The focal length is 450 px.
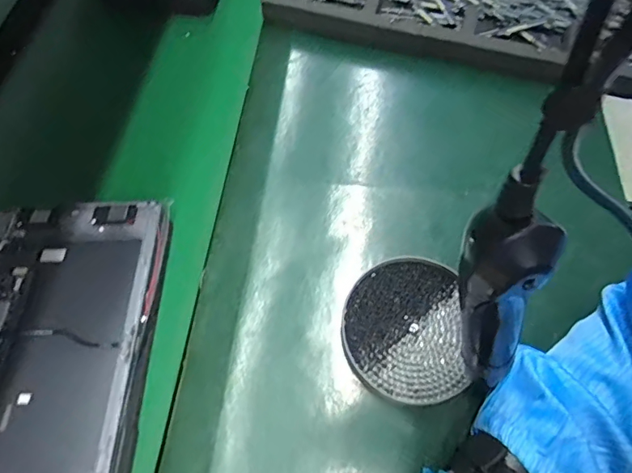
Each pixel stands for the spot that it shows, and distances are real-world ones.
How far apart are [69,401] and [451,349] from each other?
0.970ft

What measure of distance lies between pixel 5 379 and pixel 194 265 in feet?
0.530

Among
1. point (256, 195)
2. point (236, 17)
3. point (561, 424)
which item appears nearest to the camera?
point (561, 424)

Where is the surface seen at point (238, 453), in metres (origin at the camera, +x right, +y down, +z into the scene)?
(-0.056, 0.157, 0.350)

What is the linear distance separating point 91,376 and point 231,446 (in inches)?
4.80

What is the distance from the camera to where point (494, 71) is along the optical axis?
47.6cm

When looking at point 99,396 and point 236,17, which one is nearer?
point 99,396

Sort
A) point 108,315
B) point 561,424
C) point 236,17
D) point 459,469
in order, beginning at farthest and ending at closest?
point 236,17 → point 108,315 → point 459,469 → point 561,424

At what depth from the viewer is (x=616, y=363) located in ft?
0.961

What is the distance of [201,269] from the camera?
0.412 metres

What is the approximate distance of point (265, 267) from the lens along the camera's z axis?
1.363 feet

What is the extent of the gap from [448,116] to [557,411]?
0.313 m

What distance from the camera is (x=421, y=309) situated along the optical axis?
38.0 cm

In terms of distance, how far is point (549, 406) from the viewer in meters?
0.290

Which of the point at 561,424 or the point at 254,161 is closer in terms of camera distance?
the point at 561,424

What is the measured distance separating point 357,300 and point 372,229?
0.244 ft

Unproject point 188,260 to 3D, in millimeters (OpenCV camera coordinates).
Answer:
(-114, 20, 415)

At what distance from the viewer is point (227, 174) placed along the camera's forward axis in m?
0.451

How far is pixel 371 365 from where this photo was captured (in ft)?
1.198

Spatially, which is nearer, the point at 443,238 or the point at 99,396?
the point at 99,396

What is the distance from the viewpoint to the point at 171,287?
1.336ft

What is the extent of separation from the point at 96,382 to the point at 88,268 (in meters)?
0.099

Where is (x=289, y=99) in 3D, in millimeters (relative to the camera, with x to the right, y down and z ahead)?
(-31, -158, 507)
